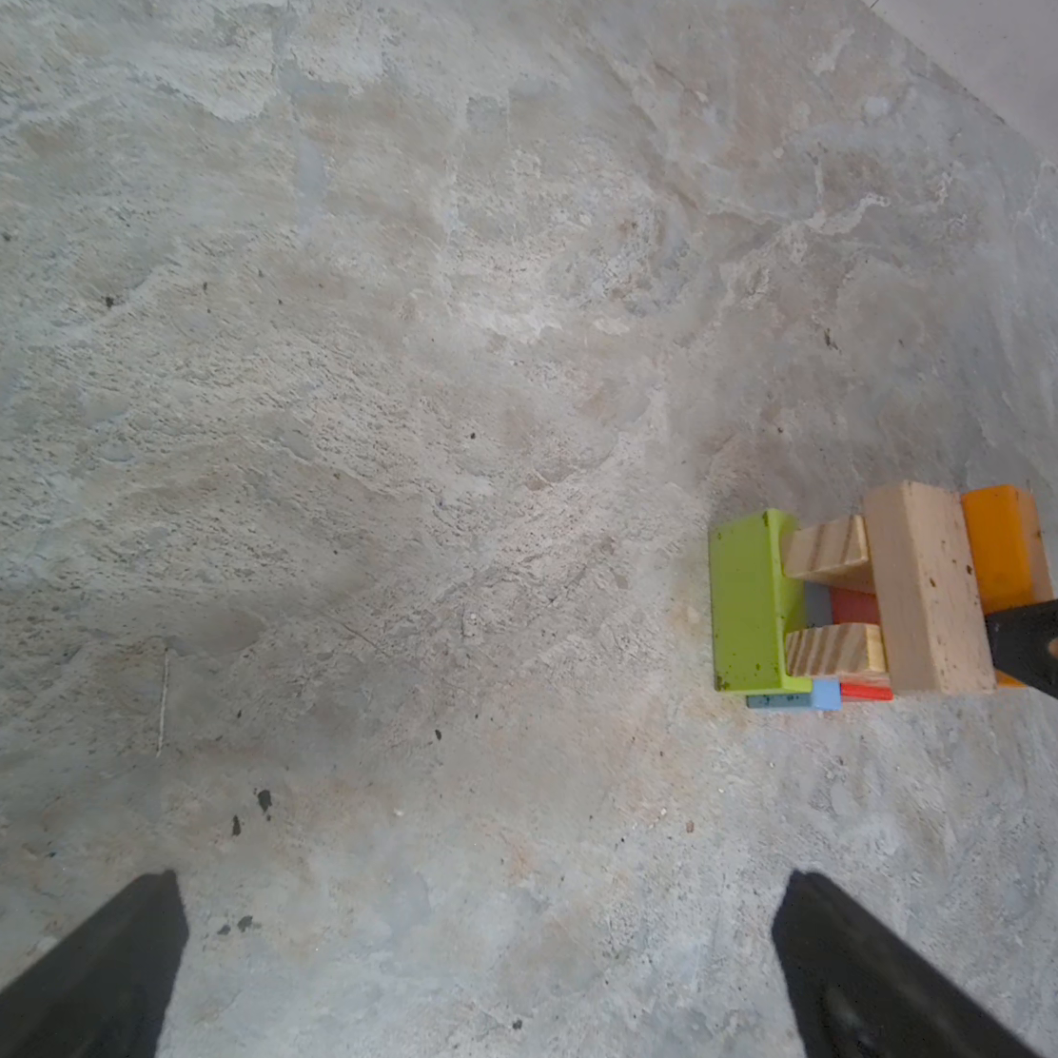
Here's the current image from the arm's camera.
Which direction should a lid resting on the green block at [750, 606] be shifted in the image to cover the tan block at [922, 583] instead, right or left? -> right
If the arm picks up objects in order from the right of the image to the left, which does it grab first, the tan block at [922, 583] or the green block at [750, 606]? -> the tan block
